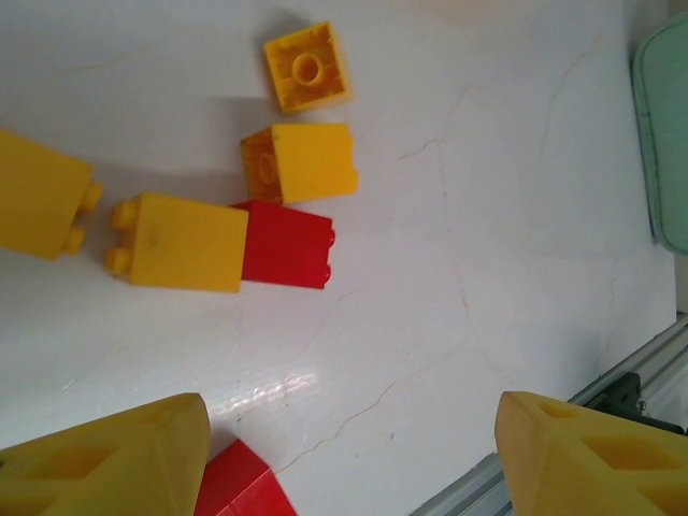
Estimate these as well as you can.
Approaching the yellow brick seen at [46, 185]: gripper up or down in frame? Up.
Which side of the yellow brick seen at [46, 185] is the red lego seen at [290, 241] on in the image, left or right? Right.
